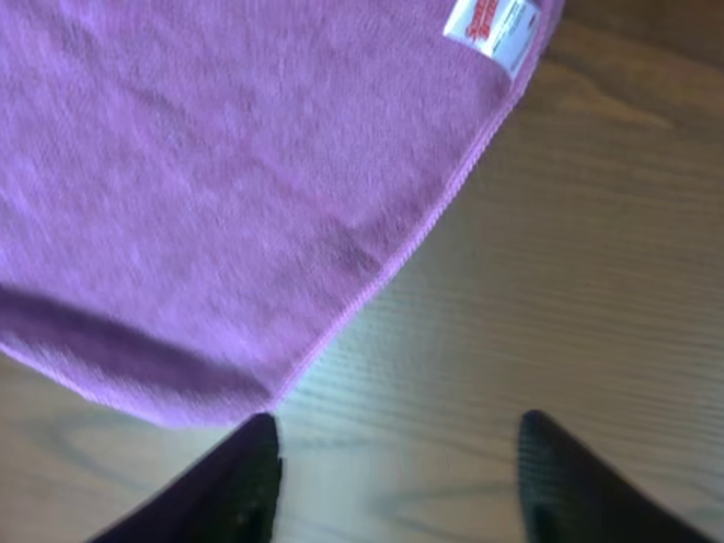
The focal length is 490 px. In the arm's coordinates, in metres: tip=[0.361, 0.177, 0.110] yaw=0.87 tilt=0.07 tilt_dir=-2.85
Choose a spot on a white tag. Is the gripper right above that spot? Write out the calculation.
White tag: at (492, 24)
Where the gripper would land: (410, 244)
Offset right in the picture: about 0.027 m
Offset up in the picture: about 0.083 m
Picture right, in the arm's axes = (cos(yaw), sin(yaw)) = (cos(0.87), sin(0.87)) = (0.645, 0.764)
Picture up, in the arm's axes = (-sin(yaw), cos(yaw)) = (-0.764, 0.645)
Move = offset right * picture right + offset up * picture up = 0.027 * (0.645, 0.764) + 0.083 * (-0.764, 0.645) = (-0.046, 0.074) m
Goal = tip + move = (0.361, 0.177) + (-0.046, 0.074) = (0.315, 0.251) m
Distance to move = sqrt((-0.046)^2 + 0.074^2) = 0.087 m
Lined up (within 0.02 m)? 0.087 >= 0.02, so no
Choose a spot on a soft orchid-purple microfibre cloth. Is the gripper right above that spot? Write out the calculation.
Soft orchid-purple microfibre cloth: at (193, 159)
Where the gripper would land: (410, 244)
Offset right in the picture: about -0.089 m
Offset up in the picture: about 0.035 m
Picture right, in the arm's axes = (cos(yaw), sin(yaw)) = (cos(0.87), sin(0.87)) = (0.645, 0.764)
Picture up, in the arm's axes = (-sin(yaw), cos(yaw)) = (-0.764, 0.645)
Move = offset right * picture right + offset up * picture up = -0.089 * (0.645, 0.764) + 0.035 * (-0.764, 0.645) = (-0.084, -0.045) m
Goal = tip + move = (0.361, 0.177) + (-0.084, -0.045) = (0.277, 0.132) m
Distance to move = sqrt((-0.084)^2 + (-0.045)^2) = 0.095 m
Lined up (within 0.02 m)? 0.095 >= 0.02, so no
